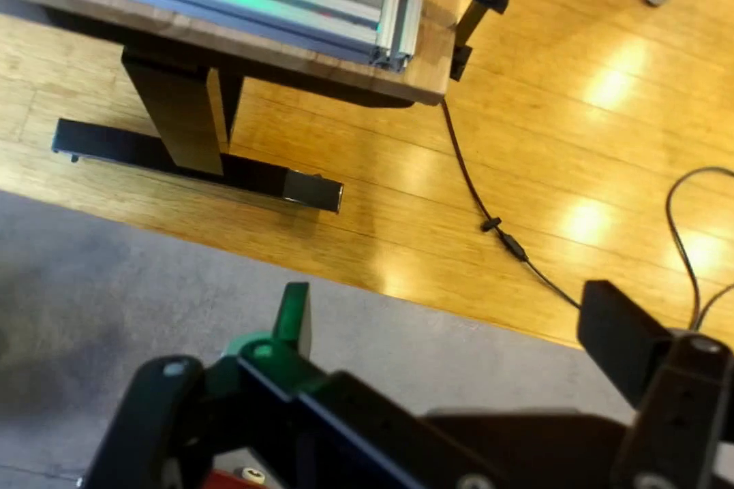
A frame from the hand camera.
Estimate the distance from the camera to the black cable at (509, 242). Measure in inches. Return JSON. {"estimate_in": 50.2}
